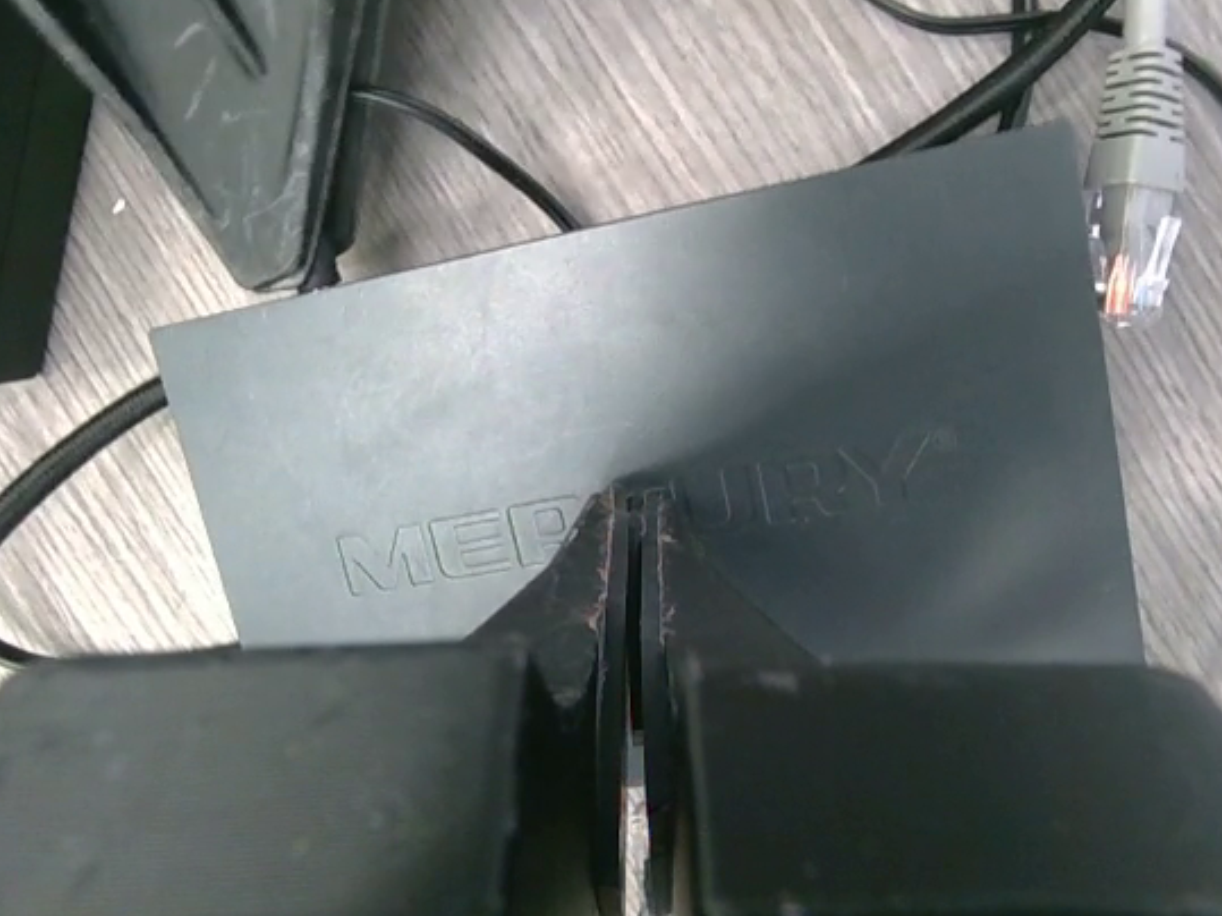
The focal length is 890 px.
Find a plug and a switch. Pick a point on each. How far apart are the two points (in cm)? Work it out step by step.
Plug: at (1132, 216), depth: about 13.9 cm
Switch: at (608, 395), depth: about 13.6 cm
Offset across the image: about 8.7 cm
Depth offset = 13.9 - 13.6 = 0.3 cm
Straight-line distance = sqrt(offset across the image^2 + depth offset^2) = sqrt(8.7^2 + 0.3^2) = 8.7 cm
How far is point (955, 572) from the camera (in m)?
0.13
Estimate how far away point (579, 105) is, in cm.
16.3
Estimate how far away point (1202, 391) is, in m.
0.15
